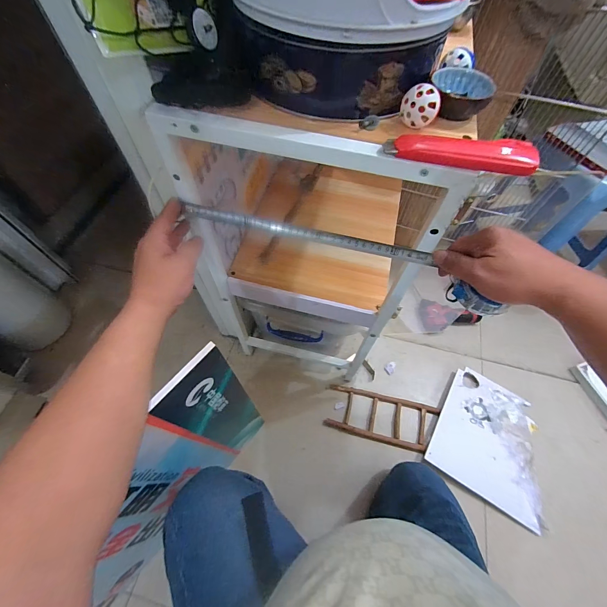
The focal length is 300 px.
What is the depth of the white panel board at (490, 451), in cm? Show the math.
Edges: (424, 453), (543, 531)
True size ≈ 39.5 cm
Apparent size = √((543 - 424)² + (531 - 453)²) = 142 px
Depth = focal length · true size / apparent size = 300 · 39.5 / 142 = 83.5 cm
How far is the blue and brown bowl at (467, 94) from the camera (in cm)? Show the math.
Edges: (432, 84), (495, 85)
True size ≈ 6.8 cm
Apparent size = √((495 - 432)² + (85 - 84)²) = 63 px
Depth = focal length · true size / apparent size = 300 · 6.8 / 63 = 32.4 cm
